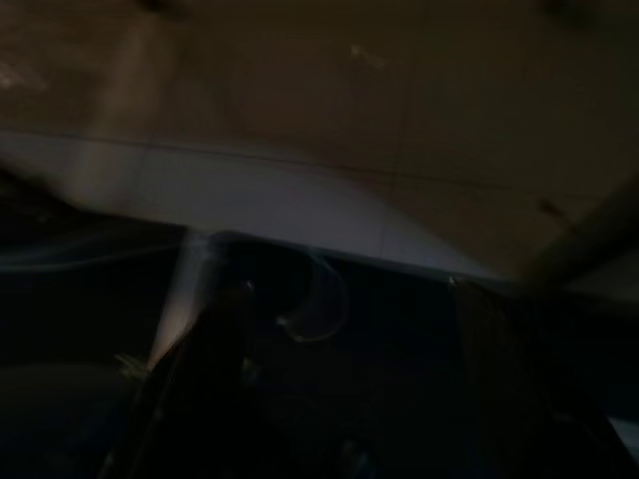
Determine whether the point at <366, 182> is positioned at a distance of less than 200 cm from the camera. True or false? true
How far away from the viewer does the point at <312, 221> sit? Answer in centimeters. roughly 82.5 cm
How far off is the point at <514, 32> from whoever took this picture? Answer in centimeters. roughly 86.3 cm
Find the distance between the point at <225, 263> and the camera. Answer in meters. roughly 0.823 m
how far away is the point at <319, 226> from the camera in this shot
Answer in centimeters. roughly 81.9 cm
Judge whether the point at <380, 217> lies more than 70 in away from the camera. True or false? false
